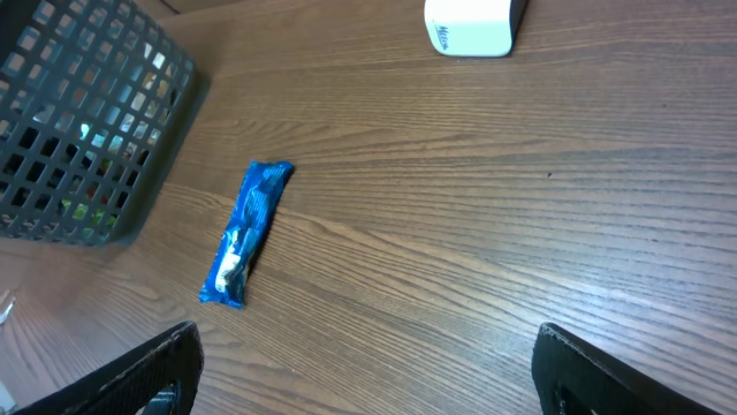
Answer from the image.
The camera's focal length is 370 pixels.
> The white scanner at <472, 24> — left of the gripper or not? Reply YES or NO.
NO
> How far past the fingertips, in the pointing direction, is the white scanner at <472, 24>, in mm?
335 mm forward.
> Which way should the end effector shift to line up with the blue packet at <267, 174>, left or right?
That's left.
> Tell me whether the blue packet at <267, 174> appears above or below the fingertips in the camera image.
In the camera image, the blue packet at <267, 174> is above the fingertips.
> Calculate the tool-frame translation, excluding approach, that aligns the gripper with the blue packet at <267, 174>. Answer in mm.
You'd move 126 mm left and 90 mm down.
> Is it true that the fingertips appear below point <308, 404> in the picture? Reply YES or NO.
NO.
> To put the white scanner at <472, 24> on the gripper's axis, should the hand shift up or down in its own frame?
It's up in the gripper's frame.
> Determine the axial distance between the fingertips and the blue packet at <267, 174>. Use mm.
Estimated 376 mm.
